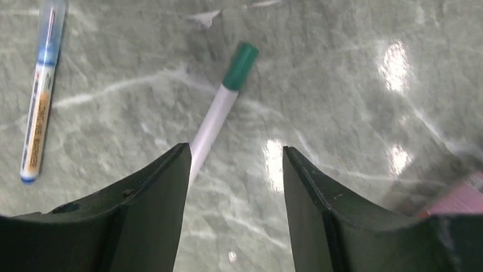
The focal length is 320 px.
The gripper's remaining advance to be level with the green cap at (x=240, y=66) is seven centimetres.
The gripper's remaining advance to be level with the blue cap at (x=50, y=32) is nine centimetres.
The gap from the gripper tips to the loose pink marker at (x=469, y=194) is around fourteen centimetres.
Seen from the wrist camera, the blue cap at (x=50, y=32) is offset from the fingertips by thirteen centimetres left.
